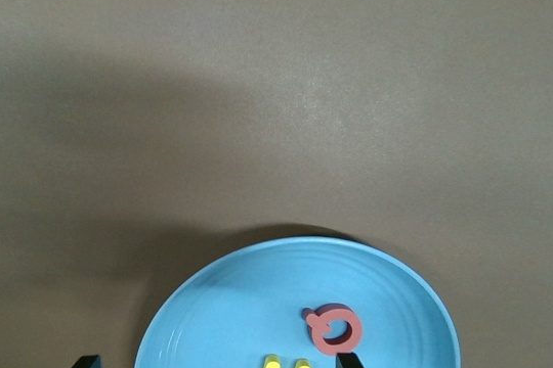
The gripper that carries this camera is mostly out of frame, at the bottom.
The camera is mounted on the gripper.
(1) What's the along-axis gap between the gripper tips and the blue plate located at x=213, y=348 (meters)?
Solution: Close to 0.081 meters.
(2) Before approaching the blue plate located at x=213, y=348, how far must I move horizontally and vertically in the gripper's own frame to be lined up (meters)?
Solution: Move the gripper 0.009 meters to the left and 0.033 meters down.
